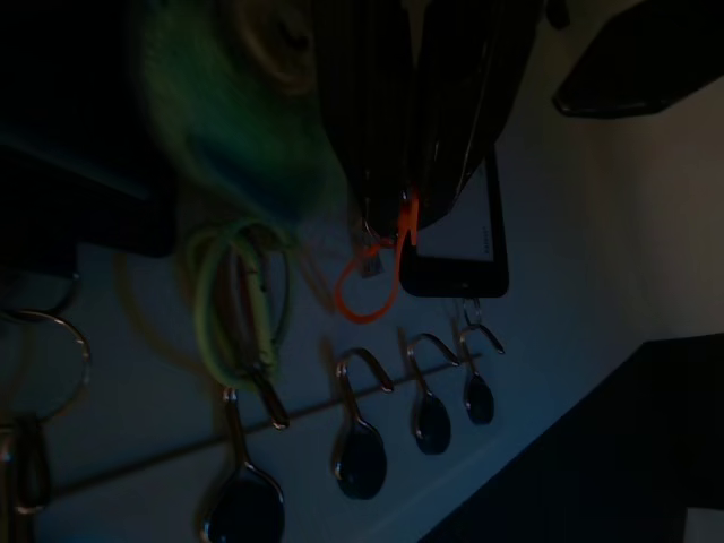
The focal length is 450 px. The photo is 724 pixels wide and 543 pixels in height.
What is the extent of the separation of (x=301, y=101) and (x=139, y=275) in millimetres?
53

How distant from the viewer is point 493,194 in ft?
0.740

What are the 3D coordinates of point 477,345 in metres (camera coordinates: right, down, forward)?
(0.058, 0.034, 0.220)

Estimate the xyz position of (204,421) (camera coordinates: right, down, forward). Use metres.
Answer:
(-0.037, 0.035, 0.107)

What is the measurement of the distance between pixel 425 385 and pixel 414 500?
42mm

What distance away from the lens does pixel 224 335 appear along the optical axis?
10.3 centimetres

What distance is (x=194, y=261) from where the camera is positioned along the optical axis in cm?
11.0

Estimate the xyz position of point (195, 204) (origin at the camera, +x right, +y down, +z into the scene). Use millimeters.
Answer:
(-43, -19, 115)

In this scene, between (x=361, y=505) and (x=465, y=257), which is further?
(x=465, y=257)

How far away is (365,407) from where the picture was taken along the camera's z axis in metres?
0.150

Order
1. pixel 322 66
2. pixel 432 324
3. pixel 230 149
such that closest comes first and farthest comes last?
1. pixel 322 66
2. pixel 230 149
3. pixel 432 324

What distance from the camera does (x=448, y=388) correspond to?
19.2 cm

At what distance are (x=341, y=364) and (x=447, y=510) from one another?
8.1 centimetres

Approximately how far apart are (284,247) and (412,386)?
8.2 centimetres

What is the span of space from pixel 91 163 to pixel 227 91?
0.094ft

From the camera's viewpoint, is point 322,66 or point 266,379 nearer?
point 322,66

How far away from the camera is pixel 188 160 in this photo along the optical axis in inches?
3.50

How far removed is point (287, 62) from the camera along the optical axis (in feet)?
0.307

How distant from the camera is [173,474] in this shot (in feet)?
0.326

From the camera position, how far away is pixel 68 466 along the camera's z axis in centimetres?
8.5

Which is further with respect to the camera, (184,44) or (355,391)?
(355,391)

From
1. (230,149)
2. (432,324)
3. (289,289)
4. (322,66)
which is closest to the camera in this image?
(322,66)

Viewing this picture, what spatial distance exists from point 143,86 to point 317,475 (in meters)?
0.108
